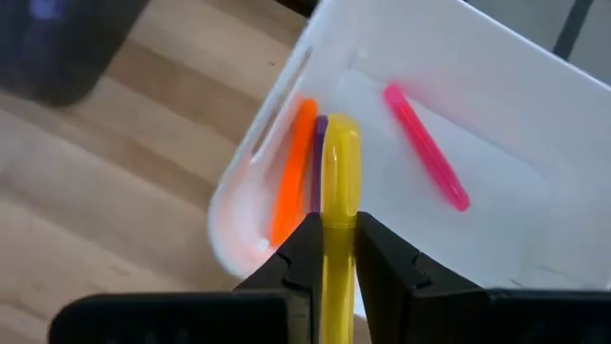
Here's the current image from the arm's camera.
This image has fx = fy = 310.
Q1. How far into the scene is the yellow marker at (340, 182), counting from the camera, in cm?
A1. 10.1 cm

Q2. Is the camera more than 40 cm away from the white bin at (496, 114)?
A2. no

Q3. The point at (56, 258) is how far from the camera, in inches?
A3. 6.7 in

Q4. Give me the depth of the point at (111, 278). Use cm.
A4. 17.3 cm

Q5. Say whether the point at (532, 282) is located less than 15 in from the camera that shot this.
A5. yes

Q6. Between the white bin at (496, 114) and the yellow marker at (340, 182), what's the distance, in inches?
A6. 6.0 in

